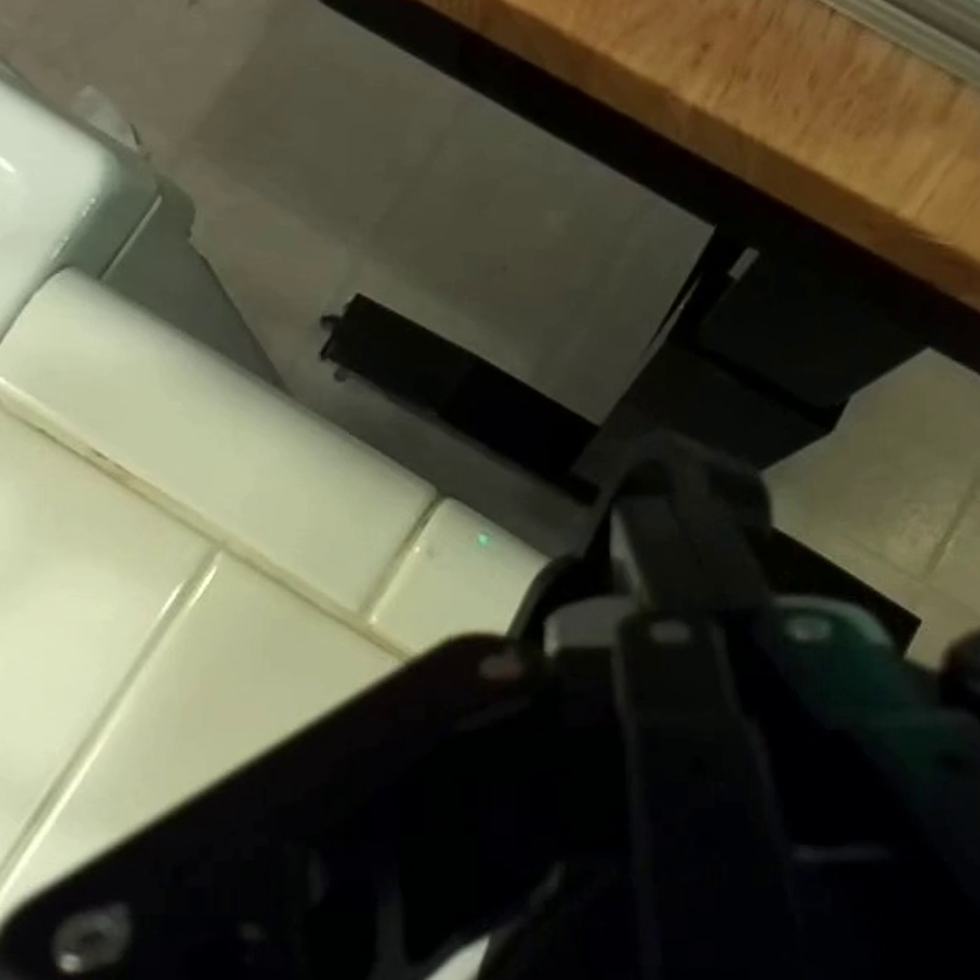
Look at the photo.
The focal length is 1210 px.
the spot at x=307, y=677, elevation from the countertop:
0.0 cm
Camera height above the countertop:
32.3 cm
